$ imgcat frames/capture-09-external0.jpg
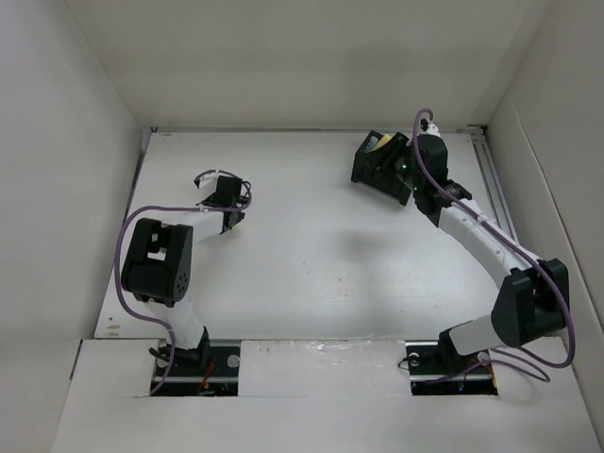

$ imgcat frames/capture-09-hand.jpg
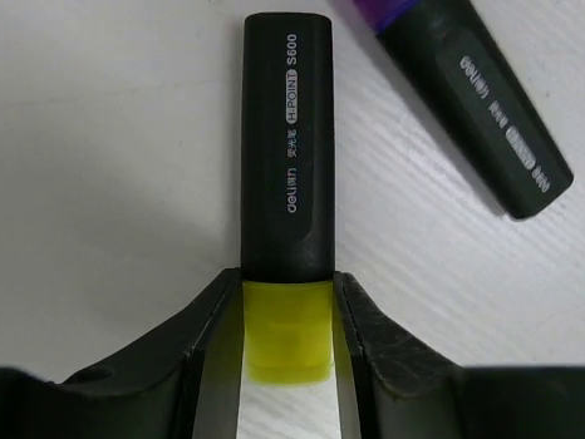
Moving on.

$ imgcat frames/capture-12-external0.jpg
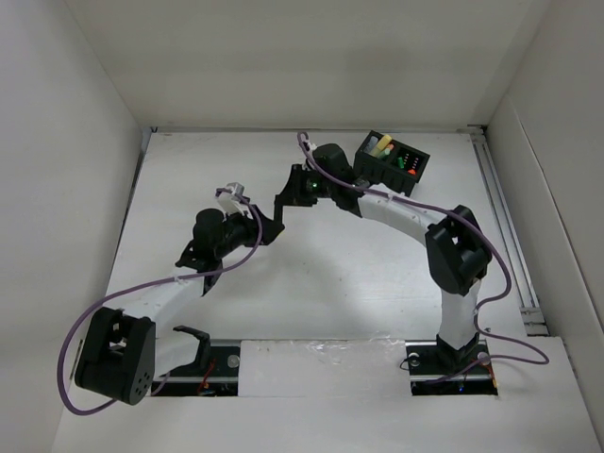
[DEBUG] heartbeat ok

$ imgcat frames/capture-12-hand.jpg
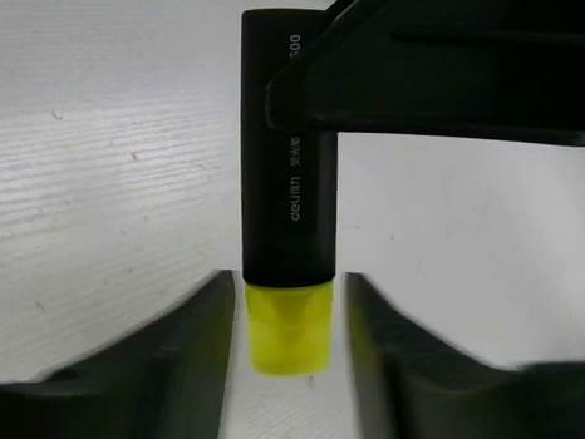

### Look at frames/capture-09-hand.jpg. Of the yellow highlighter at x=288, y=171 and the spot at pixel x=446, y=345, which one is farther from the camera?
The spot at pixel x=446, y=345 lies farther out.

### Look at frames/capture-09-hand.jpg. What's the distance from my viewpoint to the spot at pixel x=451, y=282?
I'd say 15.9 centimetres.

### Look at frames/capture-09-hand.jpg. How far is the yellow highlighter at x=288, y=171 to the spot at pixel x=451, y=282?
They're about 6.8 centimetres apart.

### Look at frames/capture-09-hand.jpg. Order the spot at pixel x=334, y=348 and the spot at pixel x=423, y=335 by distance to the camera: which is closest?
Pretty sure it's the spot at pixel x=334, y=348.

